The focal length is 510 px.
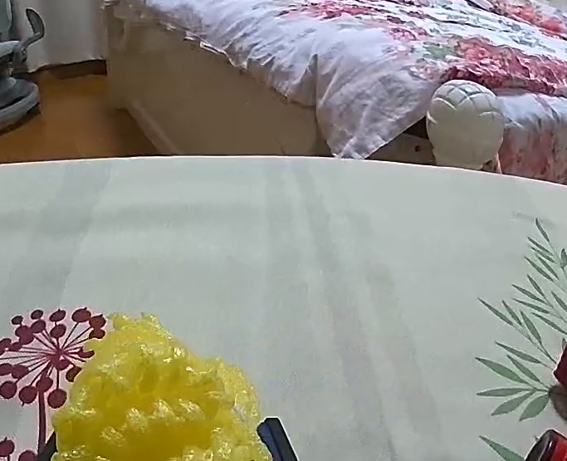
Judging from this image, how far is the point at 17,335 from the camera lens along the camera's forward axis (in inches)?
7.14

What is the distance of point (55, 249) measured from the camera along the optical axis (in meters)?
0.231

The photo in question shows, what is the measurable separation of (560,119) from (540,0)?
2049 millimetres

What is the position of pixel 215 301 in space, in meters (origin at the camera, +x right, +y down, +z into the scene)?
(-0.029, 0.030, 0.212)

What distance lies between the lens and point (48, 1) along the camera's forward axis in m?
2.283

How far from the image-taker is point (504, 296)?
0.239 metres

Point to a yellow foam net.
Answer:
(158, 460)

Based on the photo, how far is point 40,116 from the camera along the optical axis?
2066 millimetres

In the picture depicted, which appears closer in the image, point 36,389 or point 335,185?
point 36,389

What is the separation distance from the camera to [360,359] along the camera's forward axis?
0.633 ft

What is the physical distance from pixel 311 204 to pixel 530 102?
54.6cm

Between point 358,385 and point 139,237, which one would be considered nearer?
point 358,385

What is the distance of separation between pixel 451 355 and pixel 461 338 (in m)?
0.013

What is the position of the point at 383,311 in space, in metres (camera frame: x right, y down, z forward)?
(0.044, 0.034, 0.219)

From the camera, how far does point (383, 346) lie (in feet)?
0.656

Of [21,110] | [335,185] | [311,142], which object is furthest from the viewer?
[21,110]

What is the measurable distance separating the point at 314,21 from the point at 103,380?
0.786 meters

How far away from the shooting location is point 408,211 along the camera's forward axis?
0.962ft
